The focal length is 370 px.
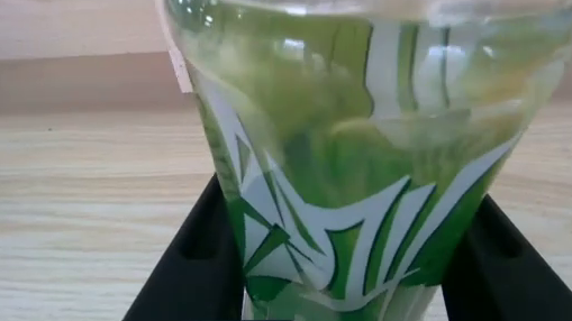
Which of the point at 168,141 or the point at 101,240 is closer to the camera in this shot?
the point at 101,240

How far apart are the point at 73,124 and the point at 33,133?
0.04m

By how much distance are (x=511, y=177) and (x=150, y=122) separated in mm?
292

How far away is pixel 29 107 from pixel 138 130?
15.0 centimetres

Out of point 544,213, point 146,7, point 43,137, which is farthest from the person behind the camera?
point 146,7

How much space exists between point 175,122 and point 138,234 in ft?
0.41

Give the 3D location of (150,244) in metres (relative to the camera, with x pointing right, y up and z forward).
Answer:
(-0.083, -0.051, 0.230)

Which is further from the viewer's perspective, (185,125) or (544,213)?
(185,125)

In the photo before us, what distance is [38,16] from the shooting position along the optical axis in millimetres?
461

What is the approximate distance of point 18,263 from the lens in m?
0.23

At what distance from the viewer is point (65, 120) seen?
36.1cm

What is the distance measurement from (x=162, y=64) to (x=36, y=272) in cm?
27.1

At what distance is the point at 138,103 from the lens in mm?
369

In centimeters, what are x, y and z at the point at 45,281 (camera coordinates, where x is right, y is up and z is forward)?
(-13.7, -6.9, 22.0)

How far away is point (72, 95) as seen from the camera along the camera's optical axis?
1.311ft

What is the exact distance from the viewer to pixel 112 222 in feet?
0.81

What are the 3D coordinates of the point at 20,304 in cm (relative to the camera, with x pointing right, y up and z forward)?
(-14.4, -7.9, 21.0)

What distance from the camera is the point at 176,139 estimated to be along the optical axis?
312 millimetres

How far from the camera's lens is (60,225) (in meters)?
0.25

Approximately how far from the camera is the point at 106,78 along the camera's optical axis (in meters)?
0.42

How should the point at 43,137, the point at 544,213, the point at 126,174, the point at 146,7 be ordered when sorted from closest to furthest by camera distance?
1. the point at 544,213
2. the point at 126,174
3. the point at 43,137
4. the point at 146,7

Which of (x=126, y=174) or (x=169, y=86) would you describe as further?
(x=169, y=86)

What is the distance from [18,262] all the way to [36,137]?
15.1cm
